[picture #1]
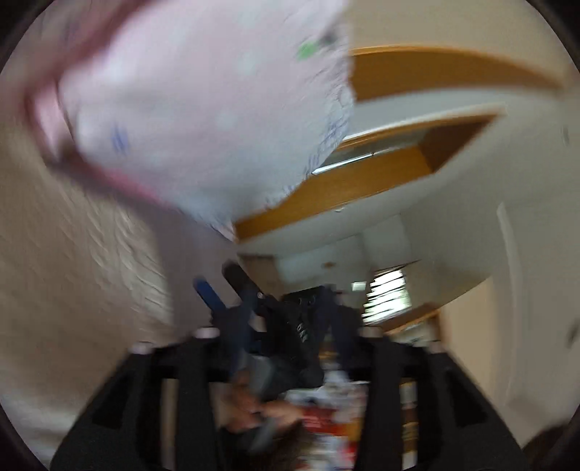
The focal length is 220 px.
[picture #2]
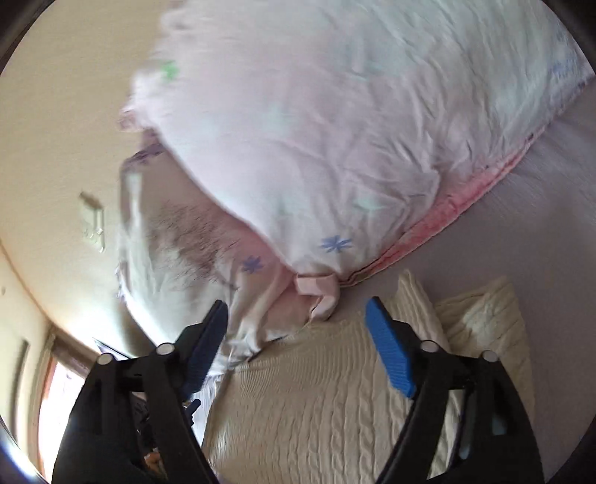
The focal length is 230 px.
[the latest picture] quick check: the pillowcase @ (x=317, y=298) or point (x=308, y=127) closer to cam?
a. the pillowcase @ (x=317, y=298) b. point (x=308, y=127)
b.
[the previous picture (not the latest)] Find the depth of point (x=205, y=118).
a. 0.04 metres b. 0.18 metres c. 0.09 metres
b.
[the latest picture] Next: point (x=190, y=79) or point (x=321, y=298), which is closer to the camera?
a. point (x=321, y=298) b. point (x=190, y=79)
b.
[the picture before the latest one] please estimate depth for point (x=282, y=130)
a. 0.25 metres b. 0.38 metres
a.
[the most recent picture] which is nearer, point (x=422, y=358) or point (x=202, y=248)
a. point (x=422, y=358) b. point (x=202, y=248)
a.
